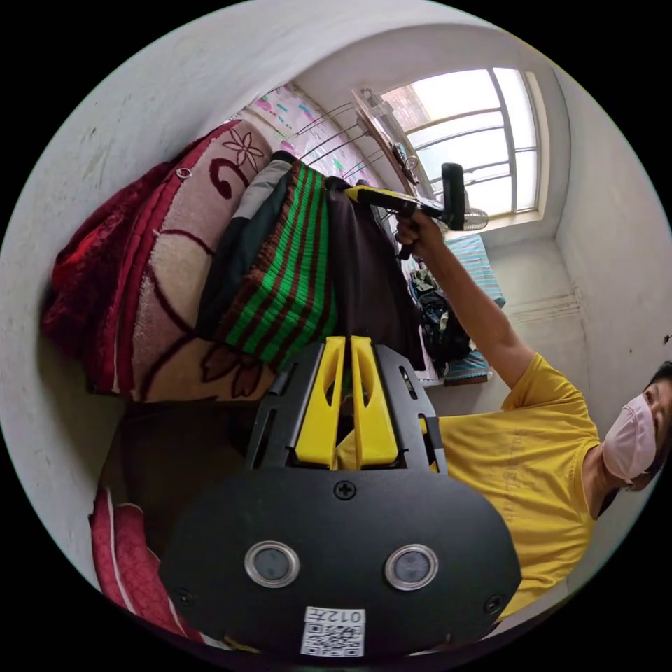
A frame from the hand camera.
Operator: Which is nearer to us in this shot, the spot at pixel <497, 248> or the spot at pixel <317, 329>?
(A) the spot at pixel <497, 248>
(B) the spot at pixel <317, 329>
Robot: B
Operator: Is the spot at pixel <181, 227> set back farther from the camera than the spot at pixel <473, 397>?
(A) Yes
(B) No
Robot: B
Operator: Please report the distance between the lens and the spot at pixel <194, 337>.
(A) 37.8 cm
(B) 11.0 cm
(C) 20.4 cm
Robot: C
